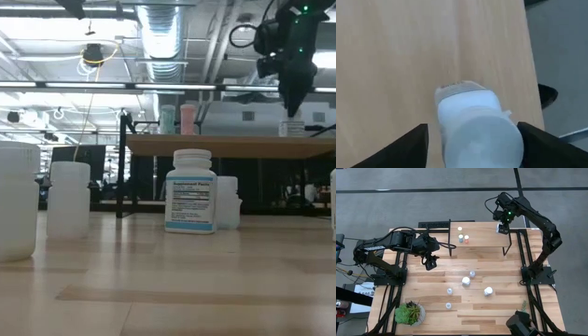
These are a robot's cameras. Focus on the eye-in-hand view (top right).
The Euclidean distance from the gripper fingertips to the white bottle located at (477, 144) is 0.8in.
